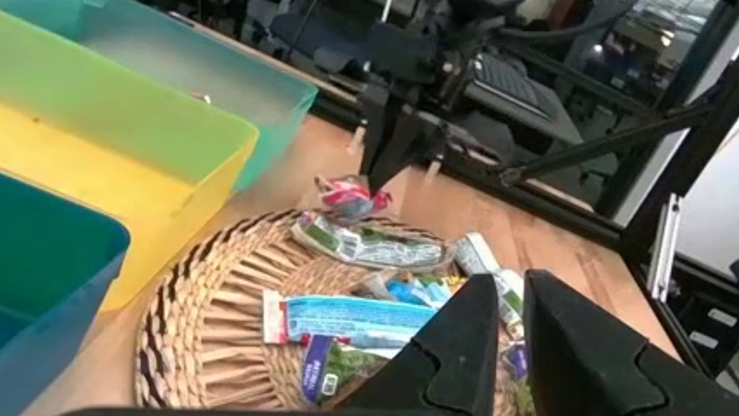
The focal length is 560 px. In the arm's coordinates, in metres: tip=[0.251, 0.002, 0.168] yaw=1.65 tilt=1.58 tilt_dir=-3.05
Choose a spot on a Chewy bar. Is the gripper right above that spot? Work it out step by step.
Chewy bar: at (476, 259)
Going straight down, the gripper lands: below the image
Offset right in the image ≈ 0.085 m
Offset up in the image ≈ 0.353 m
Image right, in the arm's axes = (cos(yaw), sin(yaw)) = (cos(1.65), sin(1.65)) = (-0.079, 0.997)
Image up, in the arm's axes = (-sin(yaw), cos(yaw)) = (-0.997, -0.079)
Move = offset right × image right + offset up × image up = 0.085 × (-0.079, 0.997) + 0.353 × (-0.997, -0.079) = (-0.359, 0.057) m
Goal = tip + move = (0.251, 0.002) + (-0.359, 0.057) = (-0.108, 0.059) m
Length of the move = √((-0.359)² + 0.057²) = 0.363 m
Lined up (within 0.02 m)? 0.363 ≥ 0.02, so no
